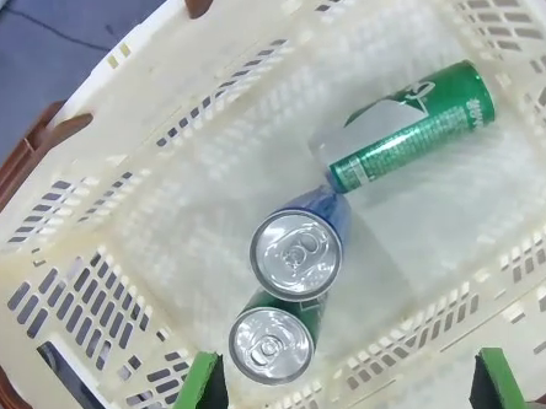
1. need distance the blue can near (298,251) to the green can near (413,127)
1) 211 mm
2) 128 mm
2) 128 mm
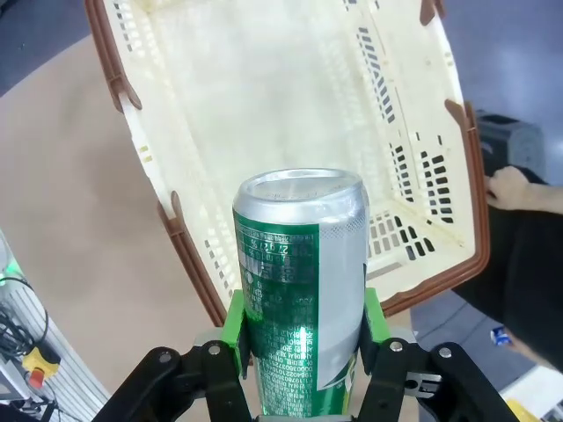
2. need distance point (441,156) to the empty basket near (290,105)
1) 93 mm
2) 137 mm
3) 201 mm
3) 201 mm
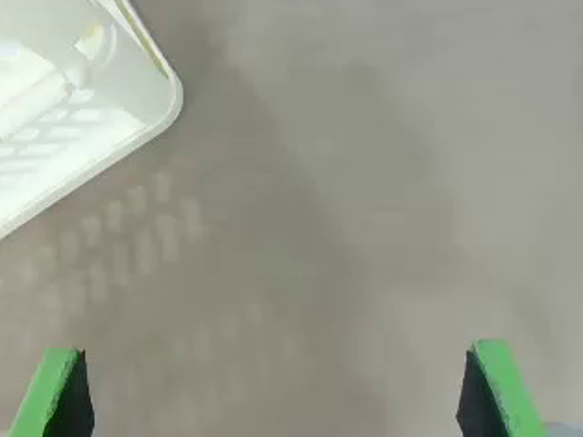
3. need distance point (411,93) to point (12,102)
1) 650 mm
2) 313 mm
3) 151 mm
3) 151 mm
